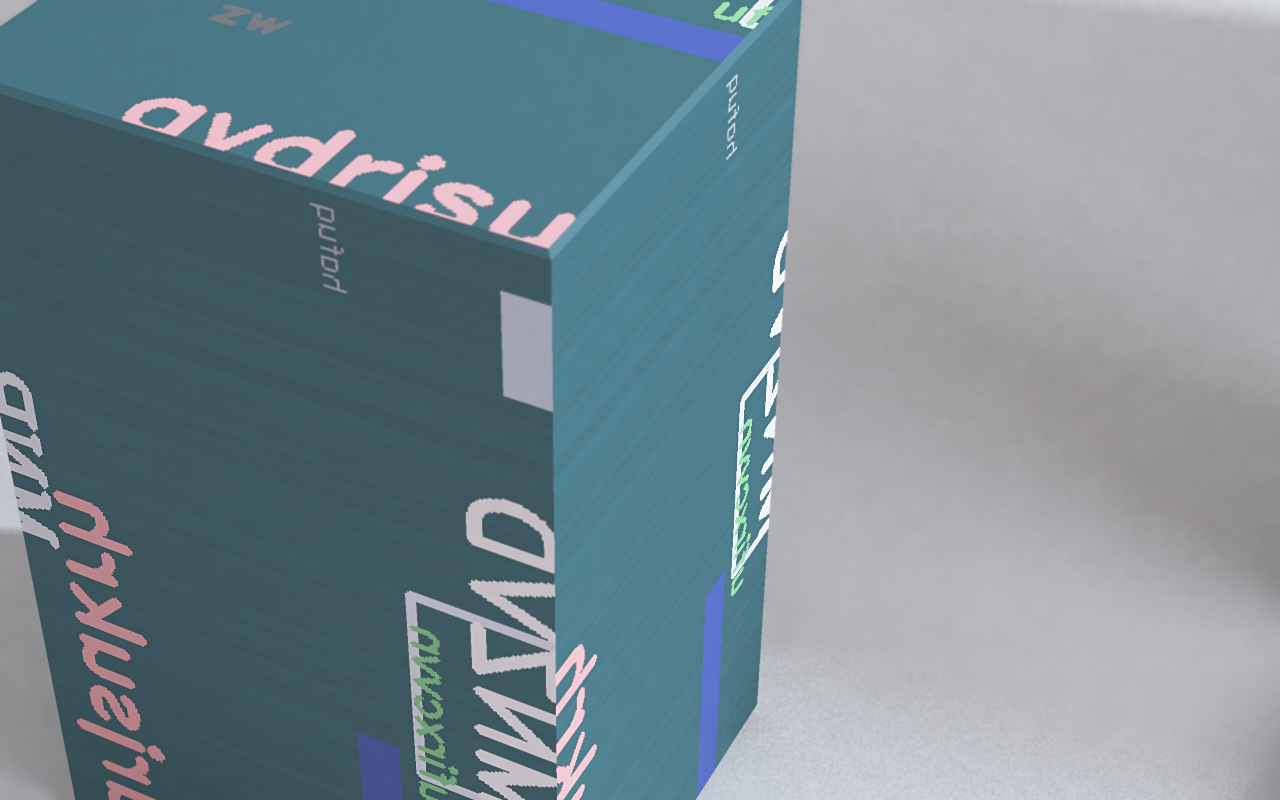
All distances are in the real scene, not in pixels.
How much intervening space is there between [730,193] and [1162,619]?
0.135 metres

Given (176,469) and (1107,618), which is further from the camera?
(1107,618)

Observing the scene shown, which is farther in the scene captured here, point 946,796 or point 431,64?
point 946,796

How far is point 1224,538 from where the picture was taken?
1.307 ft

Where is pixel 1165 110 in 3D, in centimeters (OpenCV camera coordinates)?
(11.2, -6.2, 50.6)

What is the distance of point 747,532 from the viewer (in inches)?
13.16

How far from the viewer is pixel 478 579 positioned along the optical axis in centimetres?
27.7

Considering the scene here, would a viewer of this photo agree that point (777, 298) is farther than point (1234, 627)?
No

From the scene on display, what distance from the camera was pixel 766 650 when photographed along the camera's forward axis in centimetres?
37.6

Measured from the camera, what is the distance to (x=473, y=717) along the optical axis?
292 millimetres

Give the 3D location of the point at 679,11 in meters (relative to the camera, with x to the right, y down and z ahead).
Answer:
(0.005, -0.046, 0.283)

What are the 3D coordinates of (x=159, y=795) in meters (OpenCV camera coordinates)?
(-0.068, 0.056, 0.335)

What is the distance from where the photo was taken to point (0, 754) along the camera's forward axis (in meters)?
0.356

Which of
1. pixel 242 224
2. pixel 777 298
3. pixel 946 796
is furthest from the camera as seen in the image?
pixel 946 796

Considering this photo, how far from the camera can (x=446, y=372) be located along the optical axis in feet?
0.852

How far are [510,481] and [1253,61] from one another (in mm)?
309

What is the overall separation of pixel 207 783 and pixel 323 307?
9.4 cm

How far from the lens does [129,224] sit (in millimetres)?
270

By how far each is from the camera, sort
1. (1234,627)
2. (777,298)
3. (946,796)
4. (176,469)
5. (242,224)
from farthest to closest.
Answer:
(1234,627)
(946,796)
(777,298)
(176,469)
(242,224)

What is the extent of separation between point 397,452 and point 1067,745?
0.137m

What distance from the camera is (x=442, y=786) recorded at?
0.994ft

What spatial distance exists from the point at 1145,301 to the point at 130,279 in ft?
0.769

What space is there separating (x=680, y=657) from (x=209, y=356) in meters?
0.083
